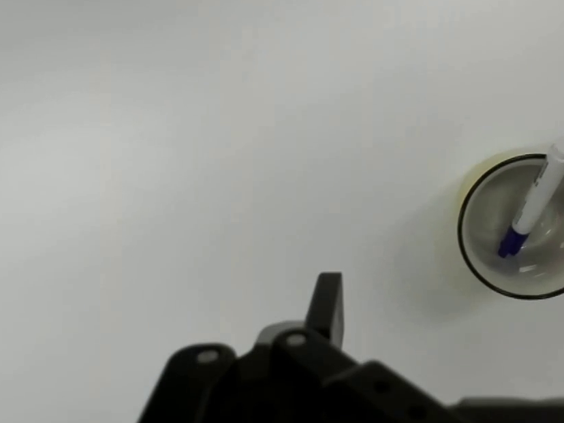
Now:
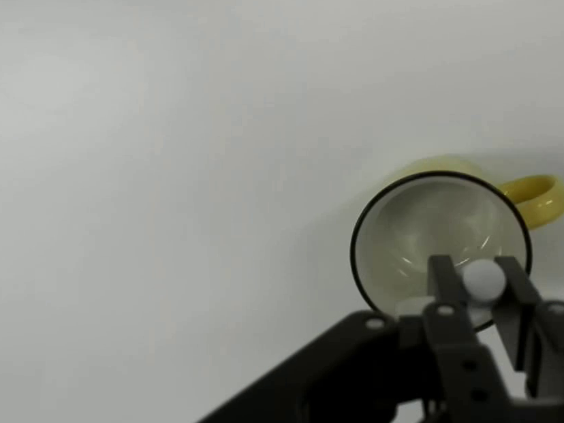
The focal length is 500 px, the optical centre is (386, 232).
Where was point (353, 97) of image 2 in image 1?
[413, 157]
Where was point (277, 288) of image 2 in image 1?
[360, 322]
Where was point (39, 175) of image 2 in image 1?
[156, 249]
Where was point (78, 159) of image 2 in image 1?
[188, 232]
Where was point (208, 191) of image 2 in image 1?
[297, 246]
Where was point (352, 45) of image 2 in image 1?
[409, 116]
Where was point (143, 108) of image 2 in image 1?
[241, 185]
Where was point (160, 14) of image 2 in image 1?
[252, 110]
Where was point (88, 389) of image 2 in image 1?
out of view
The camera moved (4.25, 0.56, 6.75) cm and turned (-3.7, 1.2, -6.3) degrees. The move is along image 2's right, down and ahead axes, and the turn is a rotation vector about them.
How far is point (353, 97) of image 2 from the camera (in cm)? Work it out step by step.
Same point in image 1: (413, 157)
Lens distortion: small
Corrected for the turn = (413, 157) rotated by (3.7, -1.2, 6.3) degrees = (413, 127)
Parallax in x = 413 - 353 = 60 px
Pixels from centre = 413 - 386 = 27 px
Depth = (focal length * move right - pixels from centre * move ahead) / parallax = (500 * 4.25 - 27 * 6.75) / 60 = (2125 - 182.25) / 60 = 1942.75 / 60 = 32.4 cm
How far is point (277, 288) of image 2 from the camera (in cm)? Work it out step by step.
Same point in image 1: (360, 322)
Lens distortion: small
Corrected for the turn = (360, 322) rotated by (3.7, -1.2, 6.3) degrees = (342, 285)
Parallax in x = 342 - 277 = 65 px
Pixels from centre = 342 - 386 = -44 px
Depth = (focal length * move right - pixels from centre * move ahead) / parallax = (500 * 4.25 - (-44) * 6.75) / 65 = (2125 - (-297)) / 65 = 2422 / 65 = 37.3 cm
